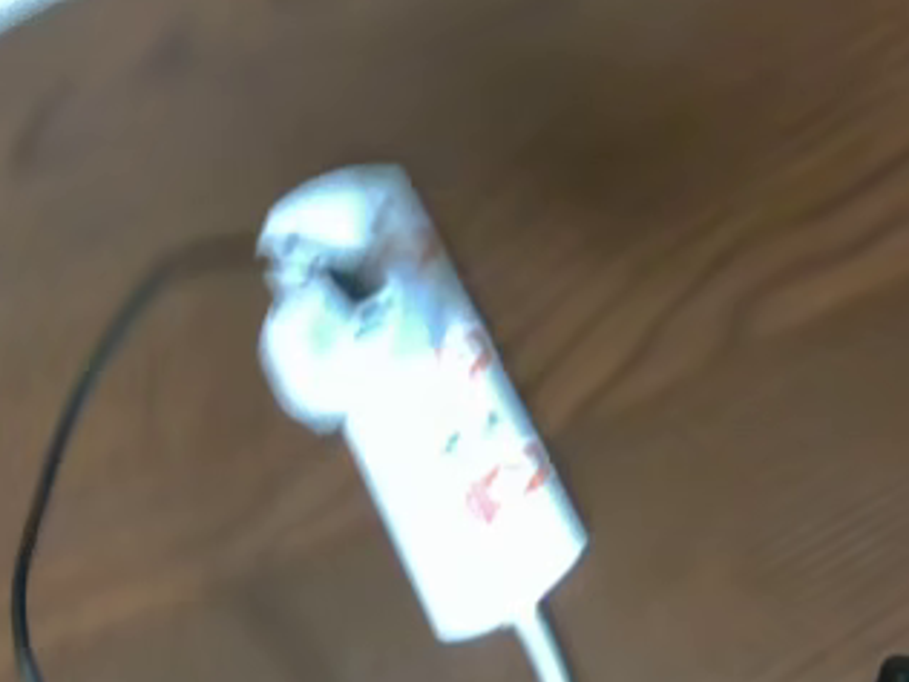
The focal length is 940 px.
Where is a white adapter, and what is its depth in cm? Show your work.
Pixel: (381, 361)
Opposite edges: (419, 590), (573, 510)
Span in the image = √((573 - 419)² + (590 - 510)²) = 174 px
Real span ≈ 7.0 cm
Depth = focal length × real span / span in the image = 940 × 7.0 / 174 = 37.8 cm
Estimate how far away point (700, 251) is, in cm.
40.4
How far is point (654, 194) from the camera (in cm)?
41.5
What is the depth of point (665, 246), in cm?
40.8
